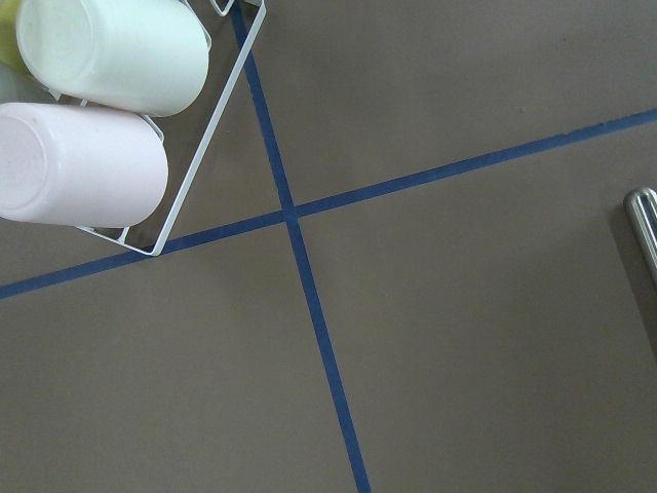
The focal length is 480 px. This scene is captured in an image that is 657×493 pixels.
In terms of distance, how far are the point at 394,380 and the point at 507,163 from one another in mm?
198

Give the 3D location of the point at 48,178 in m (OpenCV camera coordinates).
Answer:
(-0.133, -0.034, 0.227)

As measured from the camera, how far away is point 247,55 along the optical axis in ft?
1.308

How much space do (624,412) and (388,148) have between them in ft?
0.919

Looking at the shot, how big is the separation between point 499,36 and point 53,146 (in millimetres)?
348

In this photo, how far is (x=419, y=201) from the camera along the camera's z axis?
38.8 centimetres

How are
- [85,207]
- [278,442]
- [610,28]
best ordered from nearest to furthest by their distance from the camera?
[85,207], [278,442], [610,28]

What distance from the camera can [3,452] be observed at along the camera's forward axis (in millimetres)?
375

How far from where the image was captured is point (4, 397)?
1.242 feet

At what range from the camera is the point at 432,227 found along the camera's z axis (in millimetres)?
387

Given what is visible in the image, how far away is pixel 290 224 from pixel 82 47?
0.638ft

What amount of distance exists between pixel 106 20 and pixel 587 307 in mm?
382

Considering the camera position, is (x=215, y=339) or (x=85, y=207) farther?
(x=215, y=339)

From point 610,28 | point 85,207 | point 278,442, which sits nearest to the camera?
point 85,207

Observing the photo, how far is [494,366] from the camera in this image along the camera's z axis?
1.237 feet

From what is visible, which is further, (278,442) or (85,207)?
(278,442)

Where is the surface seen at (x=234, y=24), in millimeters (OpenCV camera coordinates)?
(-79, -189, 401)

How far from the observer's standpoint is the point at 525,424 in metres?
0.373

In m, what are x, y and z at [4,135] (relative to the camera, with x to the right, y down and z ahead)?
(-0.154, -0.054, 0.225)

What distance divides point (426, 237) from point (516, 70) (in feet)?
0.524

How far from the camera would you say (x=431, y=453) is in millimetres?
372

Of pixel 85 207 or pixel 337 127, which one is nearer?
pixel 85 207

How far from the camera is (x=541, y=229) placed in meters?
0.386
